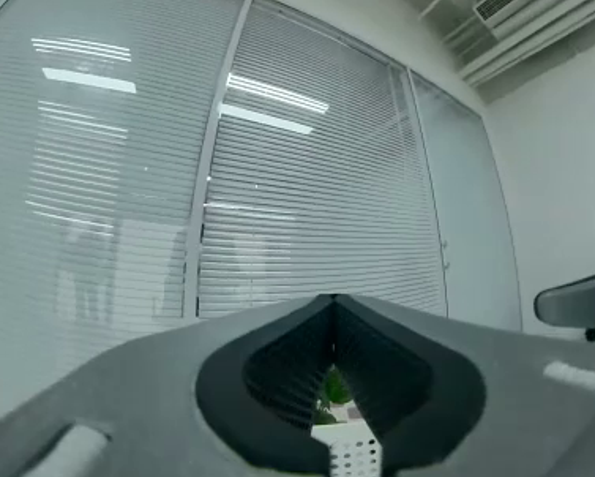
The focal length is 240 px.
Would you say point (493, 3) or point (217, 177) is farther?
point (493, 3)

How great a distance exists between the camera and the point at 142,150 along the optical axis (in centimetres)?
63.0

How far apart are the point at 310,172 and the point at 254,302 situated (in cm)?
47.5

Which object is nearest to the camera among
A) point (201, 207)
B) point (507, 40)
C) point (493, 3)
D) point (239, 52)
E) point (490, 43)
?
point (201, 207)

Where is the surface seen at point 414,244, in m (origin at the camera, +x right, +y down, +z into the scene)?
(0.525, 0.041, 1.012)

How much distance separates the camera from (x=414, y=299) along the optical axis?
971mm

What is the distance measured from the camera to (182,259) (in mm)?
658

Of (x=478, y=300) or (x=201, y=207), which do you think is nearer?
(x=201, y=207)

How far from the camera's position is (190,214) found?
0.677m

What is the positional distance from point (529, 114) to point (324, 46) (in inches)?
81.71

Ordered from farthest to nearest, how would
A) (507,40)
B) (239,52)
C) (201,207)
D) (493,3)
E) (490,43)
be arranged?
(490,43) > (507,40) > (493,3) > (239,52) > (201,207)

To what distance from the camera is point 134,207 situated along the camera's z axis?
2.027 ft

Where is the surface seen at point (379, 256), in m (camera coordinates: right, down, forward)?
(0.322, 0.080, 0.923)

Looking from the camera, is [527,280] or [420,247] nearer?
[420,247]

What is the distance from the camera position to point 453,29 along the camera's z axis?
1.555 metres

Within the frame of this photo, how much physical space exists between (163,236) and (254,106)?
0.534 meters

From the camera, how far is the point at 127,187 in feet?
2.001

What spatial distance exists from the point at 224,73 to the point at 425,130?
3.705ft

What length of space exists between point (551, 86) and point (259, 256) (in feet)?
9.187

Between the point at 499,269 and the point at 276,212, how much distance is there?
1586 millimetres

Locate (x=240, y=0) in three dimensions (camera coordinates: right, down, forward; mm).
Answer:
(-329, -1090, 784)

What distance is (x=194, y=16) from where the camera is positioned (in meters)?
0.698

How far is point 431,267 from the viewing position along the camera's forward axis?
40.86 inches
